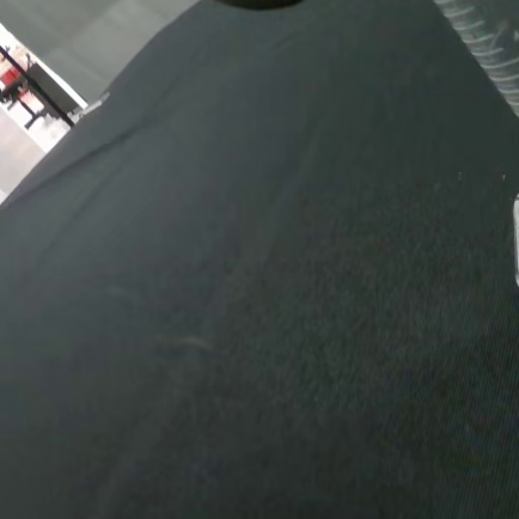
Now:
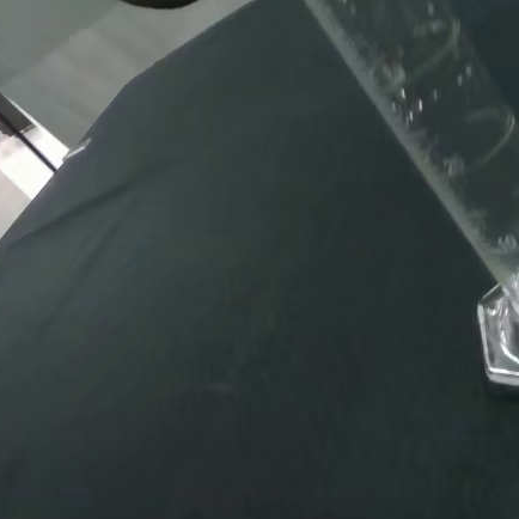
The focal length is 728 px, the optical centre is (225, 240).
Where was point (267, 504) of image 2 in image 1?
[229, 488]
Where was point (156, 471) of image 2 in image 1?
[105, 442]
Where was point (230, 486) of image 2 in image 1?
[187, 462]
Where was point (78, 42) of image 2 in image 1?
[110, 4]
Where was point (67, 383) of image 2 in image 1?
[35, 339]
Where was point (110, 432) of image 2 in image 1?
[66, 394]
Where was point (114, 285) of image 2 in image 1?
[102, 232]
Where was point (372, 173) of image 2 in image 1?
[404, 82]
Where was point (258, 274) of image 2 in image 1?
[257, 207]
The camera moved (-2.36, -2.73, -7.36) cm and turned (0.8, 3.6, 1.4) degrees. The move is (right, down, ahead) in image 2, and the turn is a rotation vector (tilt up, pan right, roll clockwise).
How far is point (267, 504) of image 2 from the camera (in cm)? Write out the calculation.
Match in image 1: (229, 488)
Lens distortion: small
With the camera's turn undone = (229, 488) rotated by (-0.8, -3.6, -1.4) degrees = (189, 500)
Parallax in x = 189 - 267 = -78 px
Pixels from centre = 189 - 225 = -36 px
Depth = (focal length × move right - pixels from centre × move ahead) / parallax = (728 × (-2.36) - (-36) × (-7.36)) / (-78) = (-1718.08 - 264.96) / (-78) = -1983.04 / (-78) = 25.4 cm
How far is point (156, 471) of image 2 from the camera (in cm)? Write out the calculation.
Match in image 1: (105, 442)
Lens distortion: small
With the camera's turn undone = (105, 442) rotated by (-0.8, -3.6, -1.4) degrees = (62, 459)
Parallax in x = 62 - 156 = -94 px
Pixels from centre = 62 - 225 = -163 px
Depth = (focal length × move right - pixels from centre × move ahead) / parallax = (728 × (-2.36) - (-163) × (-7.36)) / (-94) = (-1718.08 - 1199.68) / (-94) = -2917.76 / (-94) = 31.0 cm
